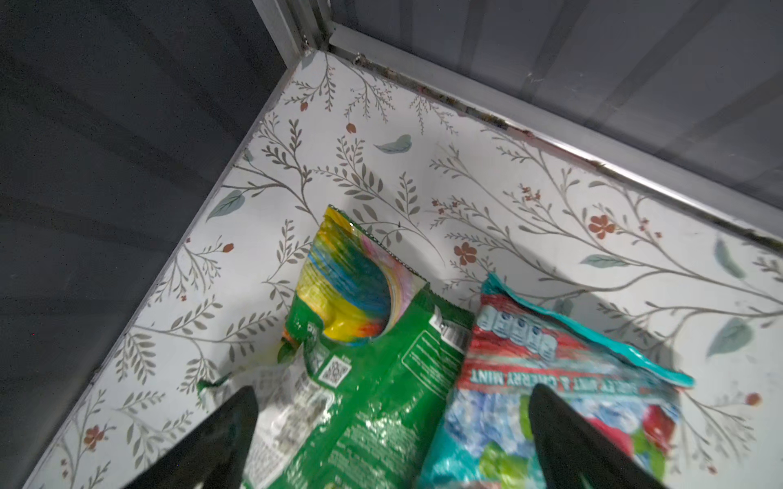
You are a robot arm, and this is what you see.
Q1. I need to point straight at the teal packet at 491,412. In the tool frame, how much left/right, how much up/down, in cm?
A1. 4.8 to the right; 3.7 down

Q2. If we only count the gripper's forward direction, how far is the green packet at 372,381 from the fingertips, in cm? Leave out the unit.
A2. 3.8

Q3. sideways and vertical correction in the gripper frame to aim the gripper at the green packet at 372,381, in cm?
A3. 0.9 to the left; 3.8 down

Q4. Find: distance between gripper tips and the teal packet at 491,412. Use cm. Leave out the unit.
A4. 6.4

